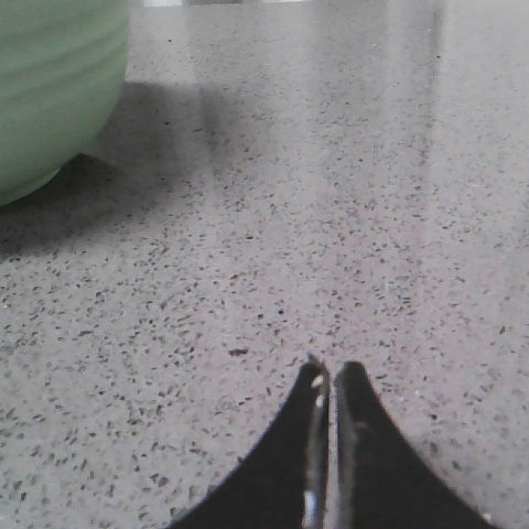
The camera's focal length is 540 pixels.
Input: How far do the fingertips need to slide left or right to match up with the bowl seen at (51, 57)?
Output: Approximately 10.1 cm left.
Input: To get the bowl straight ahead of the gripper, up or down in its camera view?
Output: Up in the wrist-cam view.
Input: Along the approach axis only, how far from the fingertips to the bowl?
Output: The bowl: 11.3 cm.
